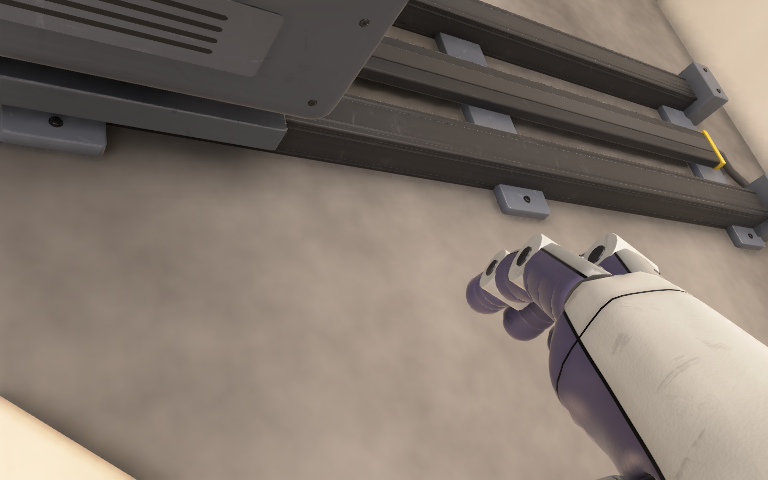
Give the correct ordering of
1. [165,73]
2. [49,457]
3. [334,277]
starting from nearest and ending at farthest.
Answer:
[49,457] < [165,73] < [334,277]

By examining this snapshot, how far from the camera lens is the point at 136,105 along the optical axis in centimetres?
40.3

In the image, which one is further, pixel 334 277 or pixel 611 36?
pixel 611 36

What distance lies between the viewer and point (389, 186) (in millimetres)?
566

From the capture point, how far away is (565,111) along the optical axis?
2.476 ft

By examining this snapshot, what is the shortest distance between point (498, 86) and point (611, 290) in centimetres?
60.4

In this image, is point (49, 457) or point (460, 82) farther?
point (460, 82)

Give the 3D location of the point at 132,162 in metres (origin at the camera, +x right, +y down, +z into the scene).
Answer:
(-0.168, -0.052, 0.442)

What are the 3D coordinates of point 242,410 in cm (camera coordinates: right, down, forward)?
(-8.3, 10.0, 38.8)

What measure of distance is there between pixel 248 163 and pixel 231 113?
0.210 ft

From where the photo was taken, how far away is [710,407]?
8.9cm

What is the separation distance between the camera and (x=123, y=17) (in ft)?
1.072

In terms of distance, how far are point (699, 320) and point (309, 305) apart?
1.181 feet

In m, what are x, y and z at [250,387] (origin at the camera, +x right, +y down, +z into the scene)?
(-0.080, 0.089, 0.399)

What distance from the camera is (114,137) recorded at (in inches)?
17.54

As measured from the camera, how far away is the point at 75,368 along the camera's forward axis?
1.156 ft

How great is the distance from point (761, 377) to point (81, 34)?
1.098 ft

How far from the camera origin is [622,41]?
1.051m

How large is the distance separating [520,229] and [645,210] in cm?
21.5

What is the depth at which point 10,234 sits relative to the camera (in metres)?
0.373

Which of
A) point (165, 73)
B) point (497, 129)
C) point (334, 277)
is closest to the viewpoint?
point (165, 73)

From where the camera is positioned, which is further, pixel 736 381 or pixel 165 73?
pixel 165 73

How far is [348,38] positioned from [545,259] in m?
0.246
